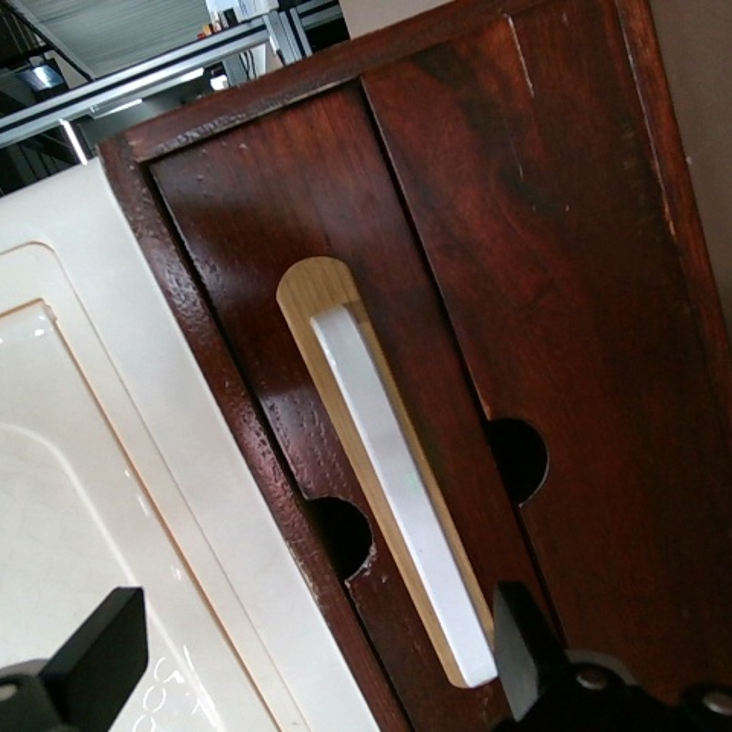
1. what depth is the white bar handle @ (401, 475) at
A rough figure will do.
21 cm
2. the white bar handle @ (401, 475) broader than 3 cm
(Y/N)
N
